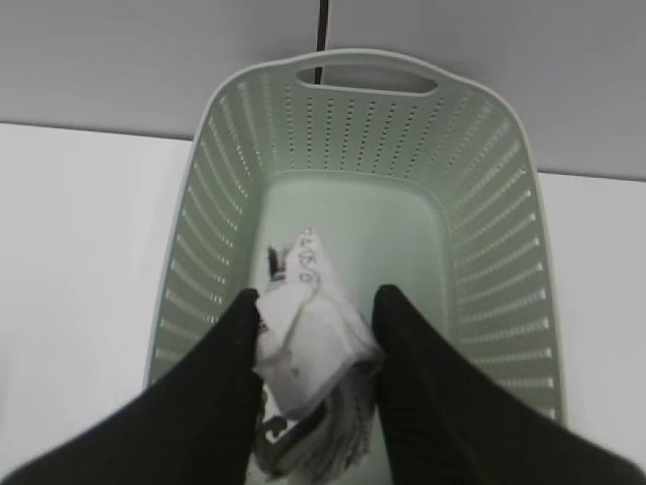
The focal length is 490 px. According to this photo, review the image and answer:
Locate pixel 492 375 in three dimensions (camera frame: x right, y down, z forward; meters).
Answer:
(0.081, 0.074, 0.242)

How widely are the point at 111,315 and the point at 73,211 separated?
67 mm

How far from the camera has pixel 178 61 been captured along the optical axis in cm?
23.9

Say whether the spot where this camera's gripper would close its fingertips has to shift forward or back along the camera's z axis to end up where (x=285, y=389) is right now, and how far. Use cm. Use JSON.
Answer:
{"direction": "back", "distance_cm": 2.2}

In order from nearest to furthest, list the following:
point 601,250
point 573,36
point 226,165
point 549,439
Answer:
1. point 549,439
2. point 573,36
3. point 226,165
4. point 601,250

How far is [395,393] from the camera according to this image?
9.7 centimetres

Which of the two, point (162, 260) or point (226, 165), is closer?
point (226, 165)

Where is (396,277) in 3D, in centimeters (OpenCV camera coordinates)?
(4.2, 3.1, 29.1)

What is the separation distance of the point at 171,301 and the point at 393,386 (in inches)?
5.10

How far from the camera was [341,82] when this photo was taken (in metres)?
0.247

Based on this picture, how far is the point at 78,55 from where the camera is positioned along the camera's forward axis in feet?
0.791

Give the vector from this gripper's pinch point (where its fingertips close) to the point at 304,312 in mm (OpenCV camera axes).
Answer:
(-3, -7, -19)

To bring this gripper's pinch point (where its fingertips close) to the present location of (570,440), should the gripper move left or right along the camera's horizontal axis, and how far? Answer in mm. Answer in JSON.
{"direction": "right", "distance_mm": 33}

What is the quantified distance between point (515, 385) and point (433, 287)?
79 millimetres

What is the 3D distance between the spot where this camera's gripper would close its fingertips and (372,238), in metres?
0.181

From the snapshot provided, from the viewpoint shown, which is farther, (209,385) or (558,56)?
(558,56)

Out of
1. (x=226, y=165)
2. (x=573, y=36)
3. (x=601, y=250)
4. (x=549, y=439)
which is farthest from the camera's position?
(x=601, y=250)

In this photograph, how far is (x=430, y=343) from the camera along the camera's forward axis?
0.301 ft

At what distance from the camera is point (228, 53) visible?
23.0cm

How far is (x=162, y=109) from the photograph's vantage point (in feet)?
0.942

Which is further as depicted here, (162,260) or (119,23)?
(162,260)

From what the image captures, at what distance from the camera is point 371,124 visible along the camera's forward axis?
0.262 metres

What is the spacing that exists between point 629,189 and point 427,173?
0.134 meters

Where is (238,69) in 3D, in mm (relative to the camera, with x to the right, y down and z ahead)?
(-42, -76, 244)

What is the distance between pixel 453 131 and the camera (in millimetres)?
260

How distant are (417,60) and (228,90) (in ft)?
0.283

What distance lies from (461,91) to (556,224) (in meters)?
0.125
